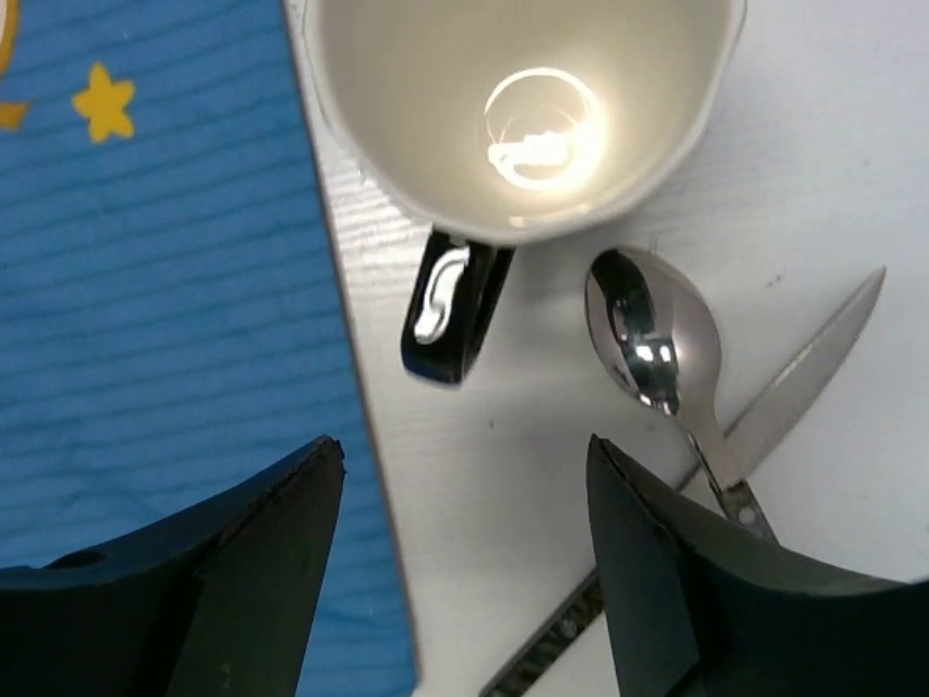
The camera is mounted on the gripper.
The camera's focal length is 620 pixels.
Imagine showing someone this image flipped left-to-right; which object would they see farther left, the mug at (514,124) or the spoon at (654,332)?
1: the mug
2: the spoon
2: the spoon
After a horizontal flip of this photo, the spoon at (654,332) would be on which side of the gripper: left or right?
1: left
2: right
1: left
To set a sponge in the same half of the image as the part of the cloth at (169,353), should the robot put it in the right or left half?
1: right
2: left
2: left
